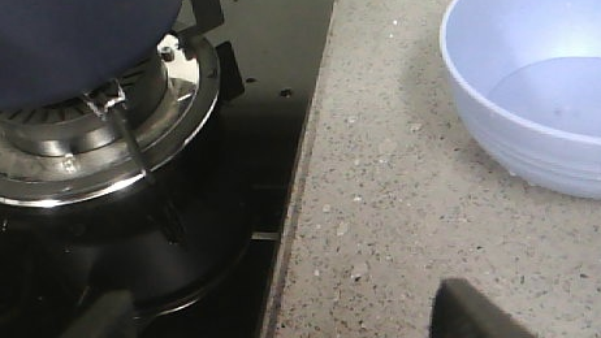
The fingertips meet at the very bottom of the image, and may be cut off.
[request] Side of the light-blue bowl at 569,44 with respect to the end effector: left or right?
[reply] right
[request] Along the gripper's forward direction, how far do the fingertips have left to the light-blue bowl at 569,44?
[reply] 0.274 meters
